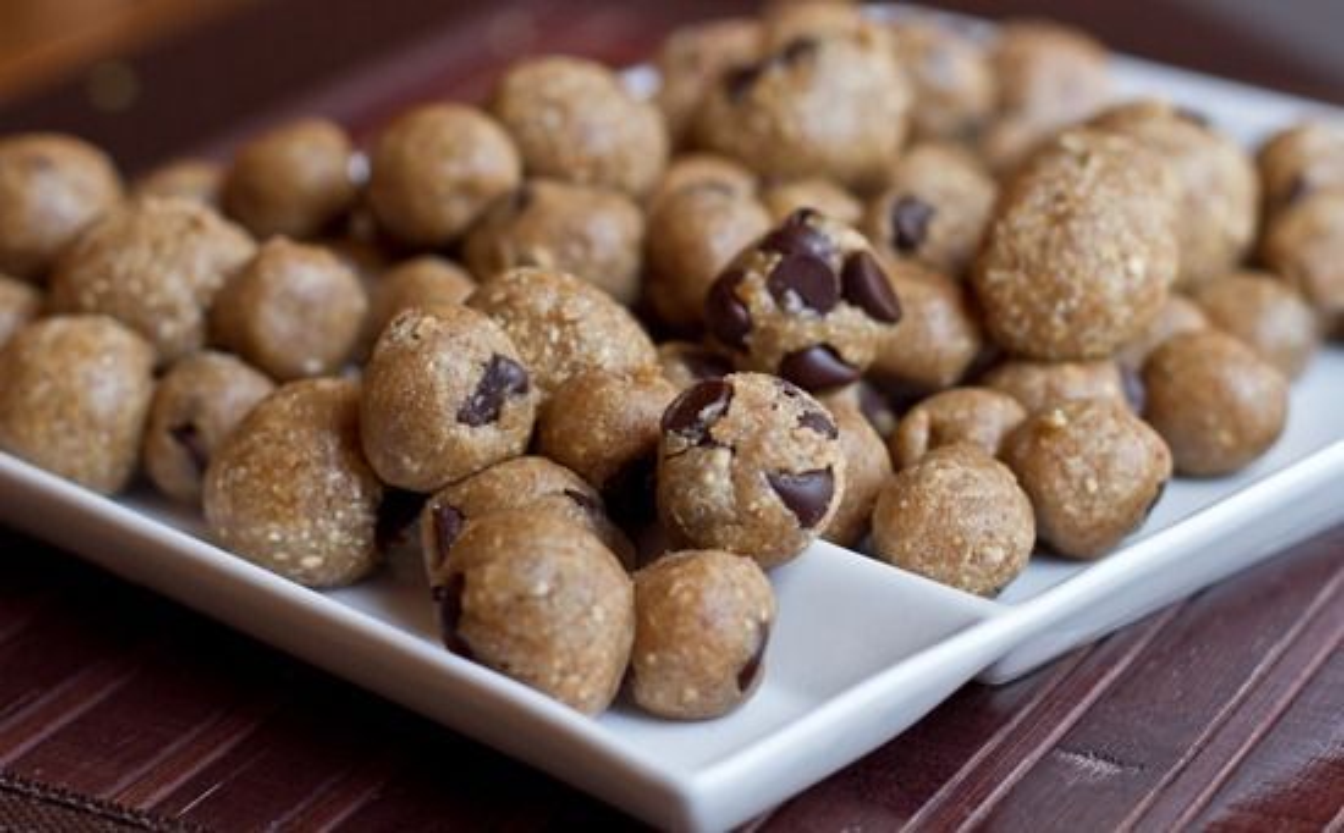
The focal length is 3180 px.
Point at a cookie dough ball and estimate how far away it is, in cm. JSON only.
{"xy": [1078, 250], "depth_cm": 46.3}
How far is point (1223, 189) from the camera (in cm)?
50.4
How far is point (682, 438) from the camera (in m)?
0.419
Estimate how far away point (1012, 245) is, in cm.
46.6
